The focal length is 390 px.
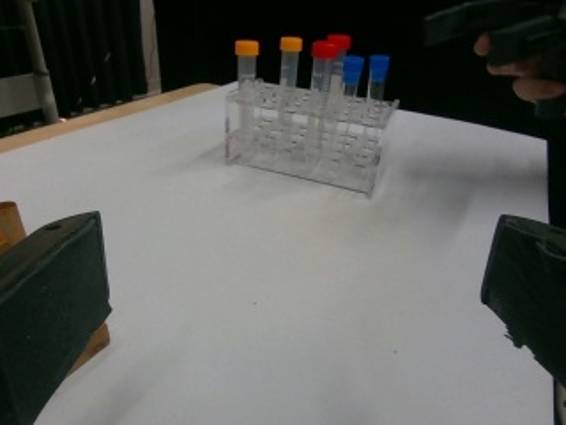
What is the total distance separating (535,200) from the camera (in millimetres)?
386

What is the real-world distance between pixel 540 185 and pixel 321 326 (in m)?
0.328

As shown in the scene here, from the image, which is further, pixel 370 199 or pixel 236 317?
pixel 370 199

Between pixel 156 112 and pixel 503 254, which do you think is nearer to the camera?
pixel 503 254

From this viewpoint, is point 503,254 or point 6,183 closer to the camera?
point 503,254

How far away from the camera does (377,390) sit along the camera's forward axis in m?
0.194

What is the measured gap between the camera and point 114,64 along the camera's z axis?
2.358 metres

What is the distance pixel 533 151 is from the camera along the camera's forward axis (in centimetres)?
50.3

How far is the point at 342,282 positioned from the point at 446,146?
1.045 feet

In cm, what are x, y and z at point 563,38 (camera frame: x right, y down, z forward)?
(19.0, -11.9, 27.3)

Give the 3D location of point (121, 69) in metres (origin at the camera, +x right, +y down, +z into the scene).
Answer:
(-1.037, -0.912, 2.389)

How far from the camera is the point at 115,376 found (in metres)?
0.185

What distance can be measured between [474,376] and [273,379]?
10.6 cm

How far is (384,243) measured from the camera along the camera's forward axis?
30.3 centimetres

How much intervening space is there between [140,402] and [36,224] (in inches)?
7.31

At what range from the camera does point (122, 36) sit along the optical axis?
231.0 cm

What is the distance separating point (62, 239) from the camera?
0.067 m
